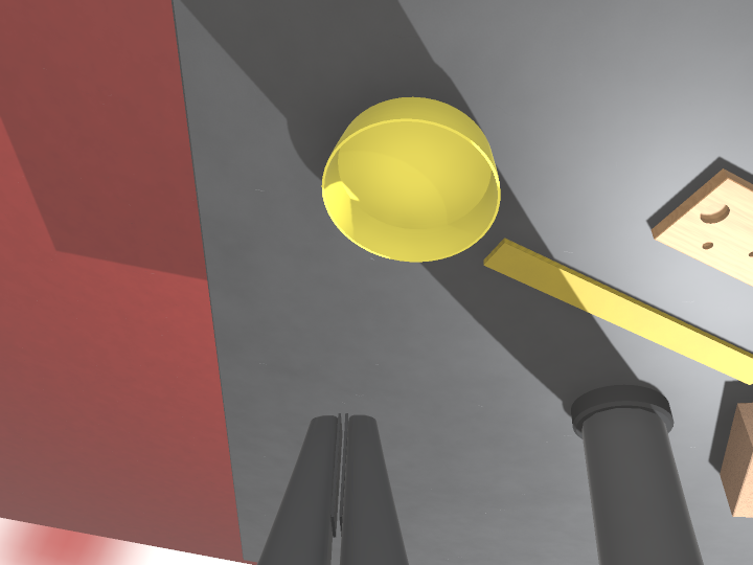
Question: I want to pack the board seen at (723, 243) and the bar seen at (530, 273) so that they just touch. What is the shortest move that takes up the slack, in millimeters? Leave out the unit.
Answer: 58

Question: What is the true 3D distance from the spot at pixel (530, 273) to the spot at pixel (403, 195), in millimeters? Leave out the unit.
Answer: 116

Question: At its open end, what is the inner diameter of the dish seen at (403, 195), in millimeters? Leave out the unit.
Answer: 108

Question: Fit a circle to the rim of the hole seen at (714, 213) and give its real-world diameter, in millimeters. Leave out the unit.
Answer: 17

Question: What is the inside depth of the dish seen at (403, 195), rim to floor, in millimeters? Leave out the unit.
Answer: 29

